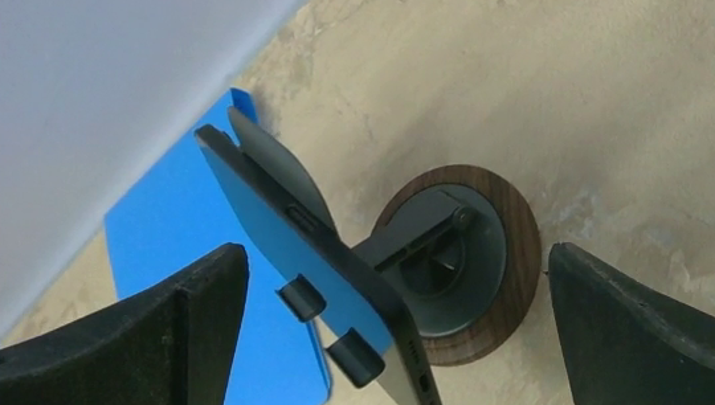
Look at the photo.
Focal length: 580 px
1. Please tell me the depth of pixel (x=452, y=242) as seen from the camera. Report lengths in inches. Format: JSON
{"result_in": 10.0}
2. Quick one: depth of pixel (x=469, y=361)? Report lengths in inches. Format: JSON
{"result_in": 9.7}
3. Depth check: which is nearer the camera, pixel (x=313, y=376) or pixel (x=126, y=311)? Format: JSON
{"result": "pixel (x=126, y=311)"}
4. Am I right that pixel (x=44, y=380) is closer to the camera than pixel (x=53, y=287), or not? Format: JSON
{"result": true}
5. From the camera, how far is pixel (x=678, y=232)? Report lengths in inches. Format: JSON
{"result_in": 8.1}
6. how far pixel (x=44, y=380) from pixel (x=313, y=376)
Report lengths in inches. Format: JSON
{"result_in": 9.6}
7. If you stretched a string from pixel (x=452, y=242) straight to pixel (x=469, y=361), how long would it be? Report lengths in inches. Format: JSON
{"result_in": 2.1}
